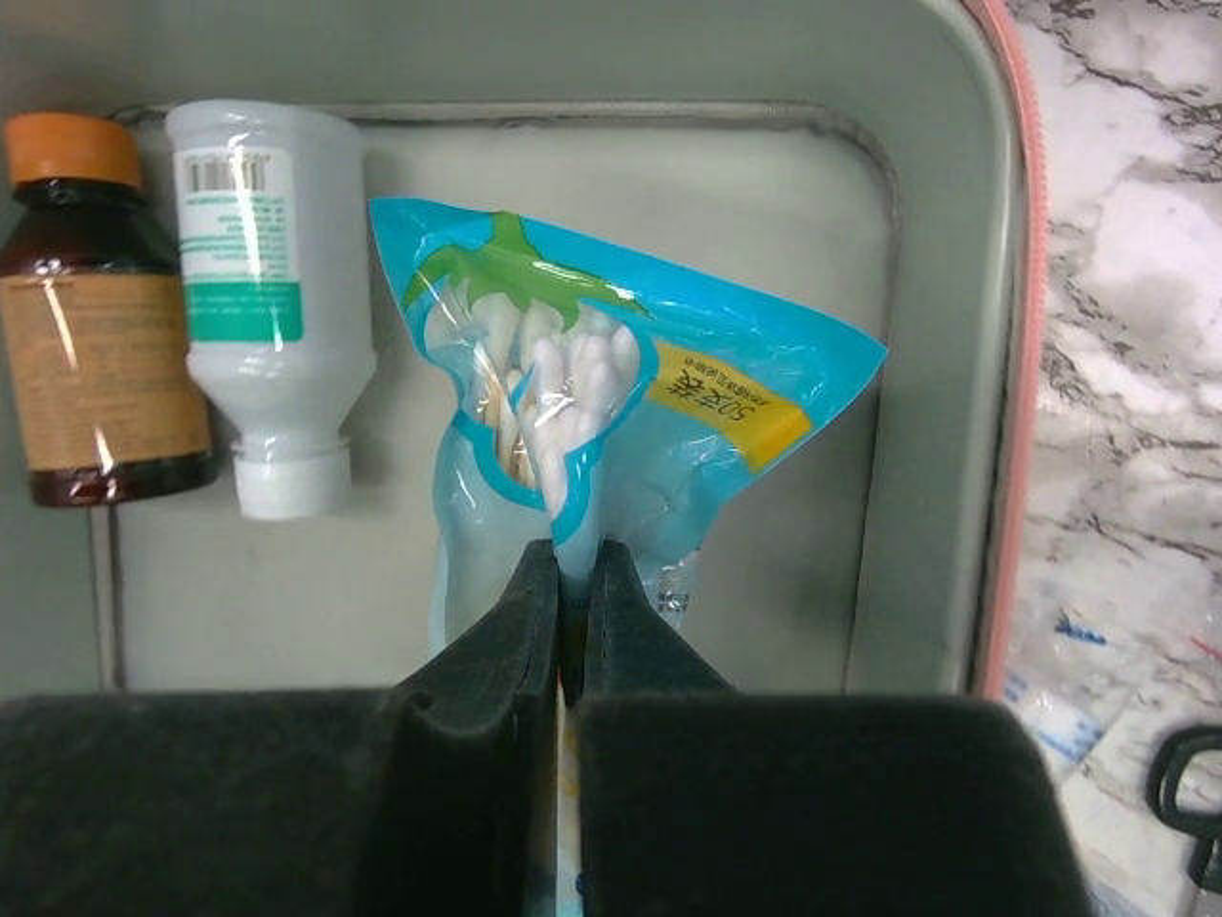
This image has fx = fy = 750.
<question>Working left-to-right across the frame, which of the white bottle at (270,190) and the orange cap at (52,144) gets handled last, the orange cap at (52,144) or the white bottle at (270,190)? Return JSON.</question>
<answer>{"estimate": "the white bottle"}</answer>
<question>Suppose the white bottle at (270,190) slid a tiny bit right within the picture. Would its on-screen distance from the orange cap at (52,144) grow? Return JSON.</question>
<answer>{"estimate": "yes"}</answer>
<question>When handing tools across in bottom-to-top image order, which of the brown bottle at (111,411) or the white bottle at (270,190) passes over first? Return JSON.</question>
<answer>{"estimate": "the brown bottle"}</answer>
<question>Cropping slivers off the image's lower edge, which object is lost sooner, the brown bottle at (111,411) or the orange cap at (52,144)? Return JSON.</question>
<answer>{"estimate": "the brown bottle"}</answer>
